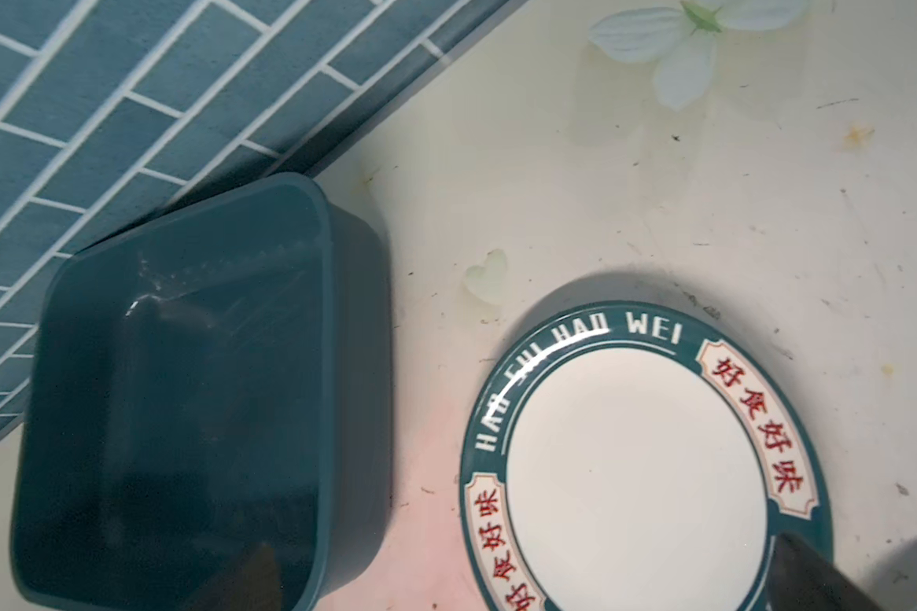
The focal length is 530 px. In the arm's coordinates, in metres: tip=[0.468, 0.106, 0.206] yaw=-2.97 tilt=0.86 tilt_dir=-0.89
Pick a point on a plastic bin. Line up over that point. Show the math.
Plastic bin: at (210, 421)
Spot straight below the gripper: (707, 465)
Gap right in the image ≈ -0.386 m
Gap up in the image ≈ 0.010 m
Image right, in the arm's axes = (cos(yaw), sin(yaw)) = (cos(-2.97), sin(-2.97)) = (-0.985, -0.171)
Image up, in the arm's axes = (-sin(yaw), cos(yaw)) = (0.171, -0.985)
Move = gap right × image right + gap up × image up = -0.386 × (-0.985, -0.171) + 0.010 × (0.171, -0.985) = (0.382, 0.056) m
New position = tip + move = (0.468, 0.106) + (0.382, 0.056) = (0.850, 0.162) m
Length of the move = √(0.382² + 0.056²) = 0.386 m
Lined up already (within 0.02 m)? 0.386 ≥ 0.02, so no
